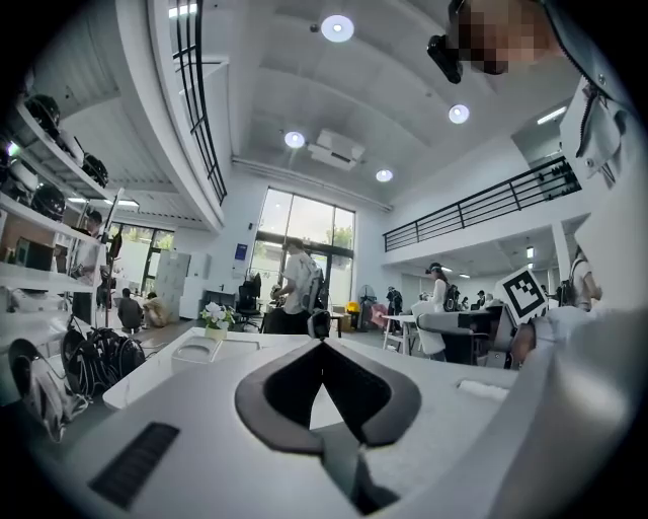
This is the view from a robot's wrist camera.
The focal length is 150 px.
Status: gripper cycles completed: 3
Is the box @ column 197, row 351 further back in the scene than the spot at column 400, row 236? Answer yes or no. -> No.
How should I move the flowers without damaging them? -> Hold the pot, not the petals.
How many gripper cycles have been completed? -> The gripper has completed 3 cycles.
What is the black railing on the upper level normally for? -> Keeping people from falling.
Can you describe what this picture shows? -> A fisheye view past a dark gripper shows a bright, high-ceilinged workspace with several people, white tables, shelves and large windows.
